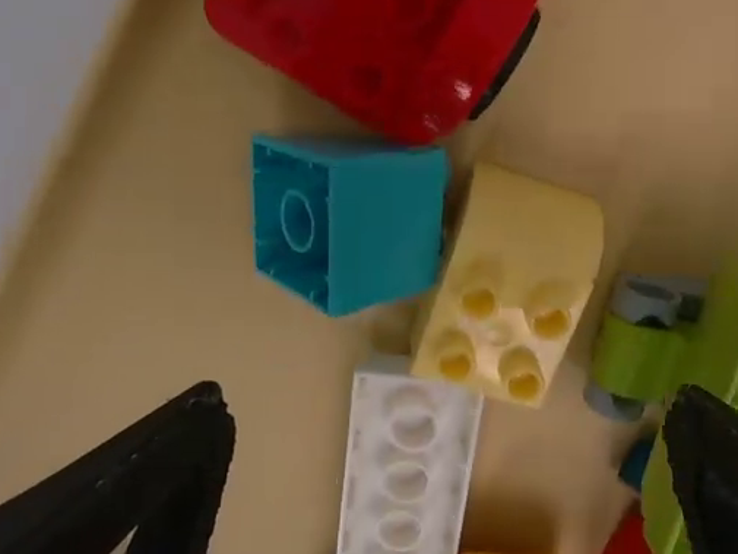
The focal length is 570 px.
Question: On a slide of this picture viewed from its reverse side, which way from the pale yellow block located at [507, 282] is the teal block located at [351, 222], left or right?
Answer: right

Question: Would the pale yellow block located at [507, 282] have to shift left in the image to move horizontally toward the teal block located at [351, 222]?
Answer: yes

